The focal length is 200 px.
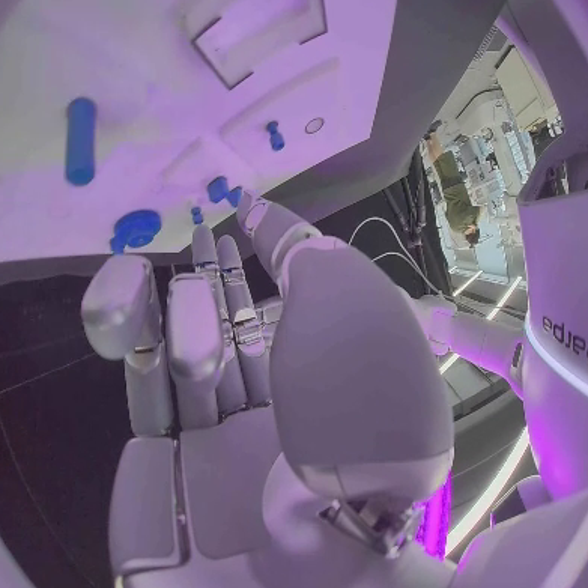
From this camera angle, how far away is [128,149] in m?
0.108

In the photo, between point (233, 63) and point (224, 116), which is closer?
point (233, 63)

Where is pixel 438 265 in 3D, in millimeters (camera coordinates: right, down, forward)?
(1132, -169, 1364)

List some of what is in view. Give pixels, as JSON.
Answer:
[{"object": "board", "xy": [21, 30]}]

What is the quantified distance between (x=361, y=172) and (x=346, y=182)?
1.75 inches

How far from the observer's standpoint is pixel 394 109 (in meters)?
0.209

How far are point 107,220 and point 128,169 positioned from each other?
0.257ft

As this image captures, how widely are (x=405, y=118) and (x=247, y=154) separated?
24.4cm

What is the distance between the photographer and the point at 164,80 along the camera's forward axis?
8.1cm

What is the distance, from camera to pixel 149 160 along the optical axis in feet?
0.435

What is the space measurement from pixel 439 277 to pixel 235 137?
1.712 metres

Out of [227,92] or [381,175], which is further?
[381,175]

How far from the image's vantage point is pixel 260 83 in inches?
4.60

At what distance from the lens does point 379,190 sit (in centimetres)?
63.6

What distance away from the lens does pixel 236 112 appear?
135 millimetres

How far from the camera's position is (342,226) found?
705mm

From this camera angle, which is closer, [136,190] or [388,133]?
[136,190]

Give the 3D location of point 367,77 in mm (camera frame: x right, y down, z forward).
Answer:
(73, -165, 145)
